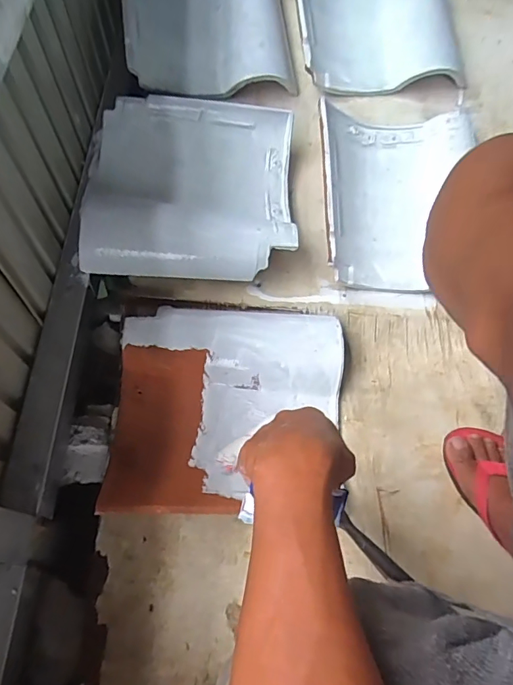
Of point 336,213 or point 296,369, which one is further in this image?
point 336,213

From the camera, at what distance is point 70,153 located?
731 mm

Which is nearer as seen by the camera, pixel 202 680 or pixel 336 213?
pixel 202 680

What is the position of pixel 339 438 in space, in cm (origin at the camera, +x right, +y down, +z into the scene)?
(6.6, 7.7, 36.5)

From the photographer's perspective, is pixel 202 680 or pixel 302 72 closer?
pixel 202 680

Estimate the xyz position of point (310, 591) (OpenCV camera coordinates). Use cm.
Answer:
(3.0, 13.9, 25.4)

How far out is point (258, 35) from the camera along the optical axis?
2.774 feet

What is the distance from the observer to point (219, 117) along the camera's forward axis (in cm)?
78.2

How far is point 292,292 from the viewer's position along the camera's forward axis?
755mm

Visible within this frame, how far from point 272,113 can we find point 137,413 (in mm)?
555

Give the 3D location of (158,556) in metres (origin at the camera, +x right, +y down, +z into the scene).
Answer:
(-0.127, 0.277, 0.585)

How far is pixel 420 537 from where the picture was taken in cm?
63.0

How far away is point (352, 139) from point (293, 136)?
0.107 metres

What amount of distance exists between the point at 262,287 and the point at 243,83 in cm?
41.0

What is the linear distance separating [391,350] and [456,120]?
433 mm

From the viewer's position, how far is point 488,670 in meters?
0.291

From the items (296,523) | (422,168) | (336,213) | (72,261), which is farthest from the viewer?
(422,168)

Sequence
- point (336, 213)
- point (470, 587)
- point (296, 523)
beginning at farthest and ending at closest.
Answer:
1. point (336, 213)
2. point (470, 587)
3. point (296, 523)

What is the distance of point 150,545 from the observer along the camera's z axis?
589 mm

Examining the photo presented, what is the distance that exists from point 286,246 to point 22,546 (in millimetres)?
521

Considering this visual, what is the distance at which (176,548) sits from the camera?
23.39 inches

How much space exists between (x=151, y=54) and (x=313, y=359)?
65.6cm

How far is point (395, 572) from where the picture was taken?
21.01 inches
